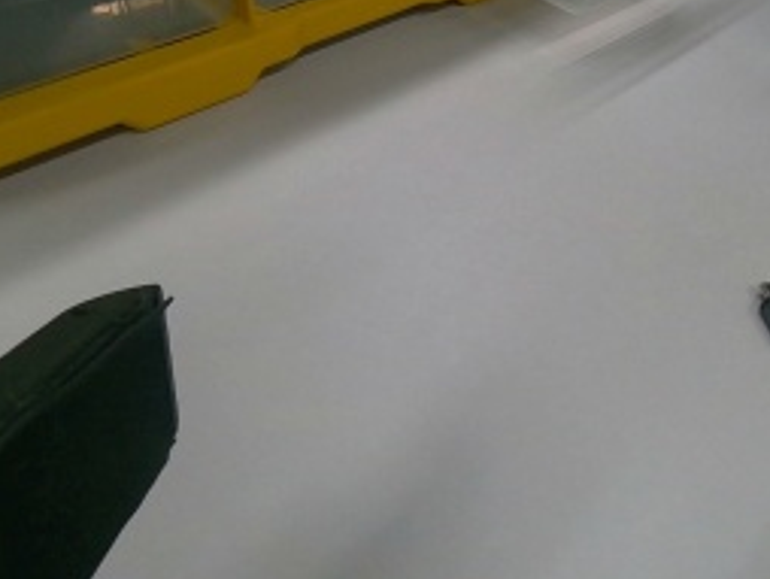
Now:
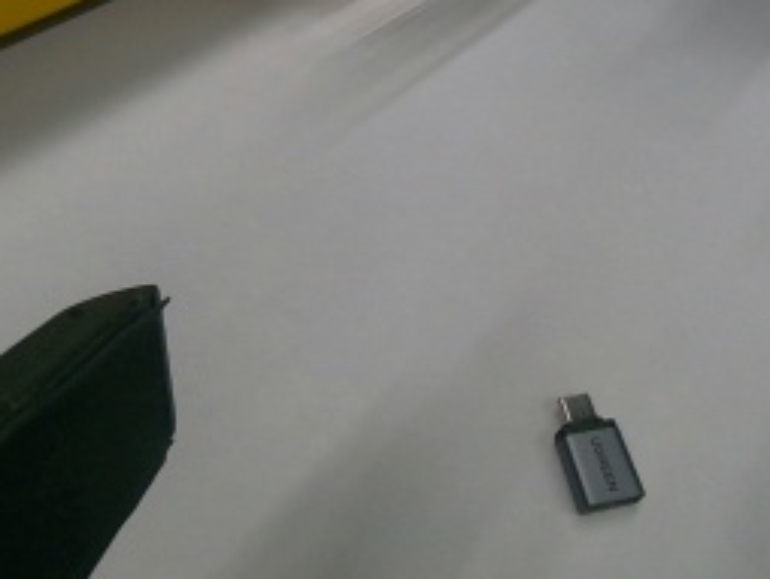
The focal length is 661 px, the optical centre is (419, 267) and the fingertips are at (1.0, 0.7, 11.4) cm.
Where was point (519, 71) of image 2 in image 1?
[698, 88]
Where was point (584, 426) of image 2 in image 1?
out of view
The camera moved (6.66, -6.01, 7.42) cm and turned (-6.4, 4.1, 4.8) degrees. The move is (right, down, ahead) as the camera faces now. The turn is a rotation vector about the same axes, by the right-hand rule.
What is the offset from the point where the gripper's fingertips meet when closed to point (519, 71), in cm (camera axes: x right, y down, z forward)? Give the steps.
Same point in image 1: (698, 88)
Lens distortion: small
Without the rotation = (698, 88) rotated by (6.4, -4.1, -4.8) degrees = (634, -9)
Shift in x = 634 - 519 = 115 px
Pixels from centre = 634 - 419 = 215 px
Depth = (focal length · move right - pixels from centre · move ahead) / shift = (661 · 6.66 - 215 · 7.42) / 115 = (4402.26 - 1595.3) / 115 = 2806.96 / 115 = 24.4 cm
Right of the camera = (x - centre x) · depth / focal length = (519 - 419) · 24.4 / 661 = 3.7 cm
Down from the camera = (y - centre y) · depth / focal length = (71 - 267) · 24.4 / 661 = -7.2 cm
From the fingertips = (right, down, depth) - fingertips = (3.7, -7.2, 24.4) - (1.0, 0.7, 11.4) = (2.7, -7.9, 13.0) cm
Would closing now pinch that exact spot? no
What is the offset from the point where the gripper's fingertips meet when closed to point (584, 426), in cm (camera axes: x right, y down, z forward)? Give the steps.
Same point in image 1: out of view, so can't triangulate
Estimated depth ≈ 15.0 cm
Right of the camera = (x - centre x) · depth / focal length = (584 - 419) · 15.0 / 661 = 3.7 cm
Down from the camera = (y - centre y) · depth / focal length = (426 - 267) · 15.0 / 661 = 3.6 cm
From the fingertips = (right, down, depth) - fingertips = (3.7, 3.6, 15.0) - (1.0, 0.7, 11.4) = (2.7, 2.9, 3.6) cm
Would closing now pinch that exact spot? no
